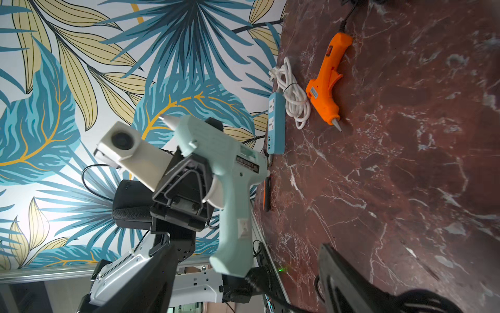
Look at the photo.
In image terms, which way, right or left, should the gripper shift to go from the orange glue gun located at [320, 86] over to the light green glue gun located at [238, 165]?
Left
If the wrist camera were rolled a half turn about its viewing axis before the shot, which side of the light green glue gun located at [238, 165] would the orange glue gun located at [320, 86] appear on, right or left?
Left
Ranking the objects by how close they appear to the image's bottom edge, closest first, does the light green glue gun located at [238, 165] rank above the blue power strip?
Yes
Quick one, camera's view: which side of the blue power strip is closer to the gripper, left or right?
Left
